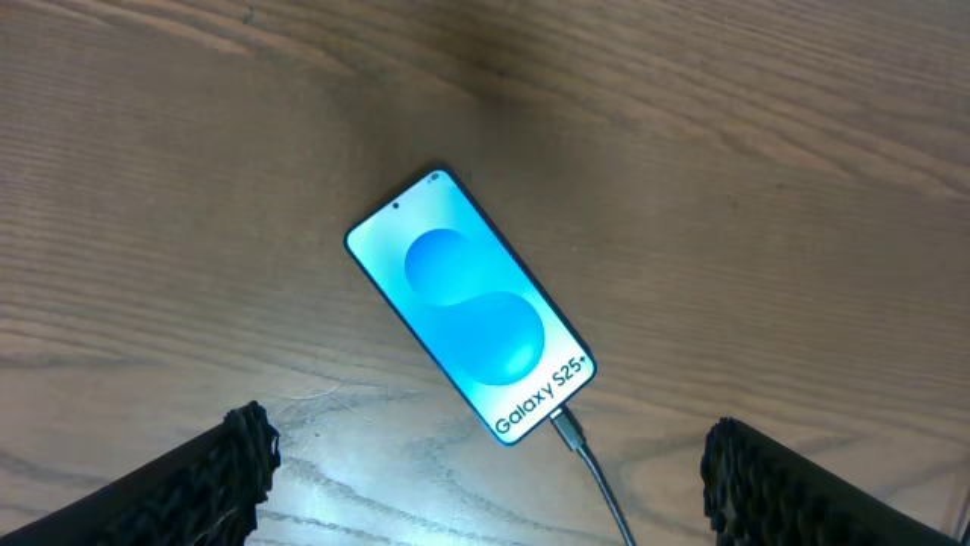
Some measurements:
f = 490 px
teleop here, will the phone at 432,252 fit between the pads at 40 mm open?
no
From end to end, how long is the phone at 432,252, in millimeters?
155 mm
